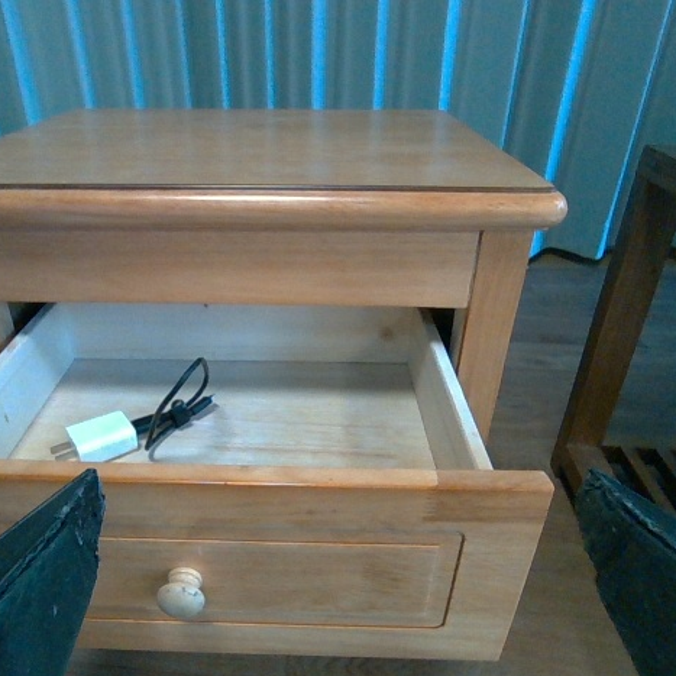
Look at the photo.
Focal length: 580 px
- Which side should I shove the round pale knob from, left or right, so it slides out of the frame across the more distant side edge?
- Left
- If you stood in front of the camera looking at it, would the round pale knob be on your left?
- No
